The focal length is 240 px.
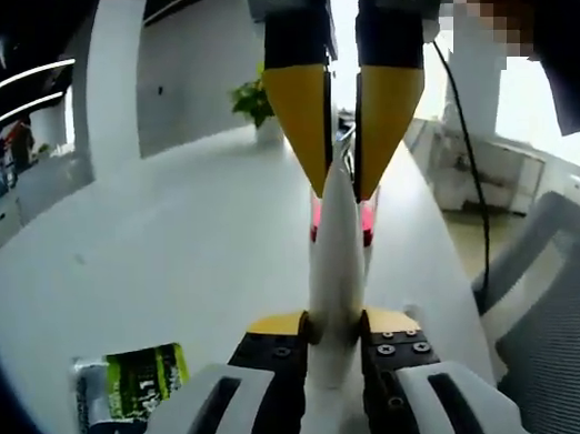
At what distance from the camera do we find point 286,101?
6.9cm

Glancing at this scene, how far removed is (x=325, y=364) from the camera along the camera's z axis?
4.05 inches

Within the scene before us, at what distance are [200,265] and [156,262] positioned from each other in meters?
0.08

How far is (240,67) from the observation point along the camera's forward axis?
7.019 feet

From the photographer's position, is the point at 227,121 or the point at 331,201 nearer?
the point at 331,201

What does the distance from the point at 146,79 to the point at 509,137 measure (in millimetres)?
4214

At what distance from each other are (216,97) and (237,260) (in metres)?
2.60

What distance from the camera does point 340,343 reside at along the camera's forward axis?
9.6 cm

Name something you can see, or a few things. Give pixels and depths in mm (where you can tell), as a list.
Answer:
- white table (169, 225): 393 mm
- slim white tube (337, 236): 77 mm
- sachet (131, 386)
- potted plant (255, 103): 896 mm

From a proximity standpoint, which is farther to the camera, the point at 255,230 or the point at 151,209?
the point at 151,209

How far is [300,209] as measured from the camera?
1.423ft

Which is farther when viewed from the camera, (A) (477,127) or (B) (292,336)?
(A) (477,127)

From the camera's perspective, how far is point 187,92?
7.622ft

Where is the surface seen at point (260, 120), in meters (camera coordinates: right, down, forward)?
(-0.128, -0.388, 0.895)

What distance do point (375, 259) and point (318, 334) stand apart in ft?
0.73

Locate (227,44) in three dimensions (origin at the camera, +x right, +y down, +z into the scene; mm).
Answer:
(-775, -1868, 2030)

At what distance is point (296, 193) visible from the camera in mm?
500

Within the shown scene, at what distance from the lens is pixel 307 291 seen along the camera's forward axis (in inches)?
10.03
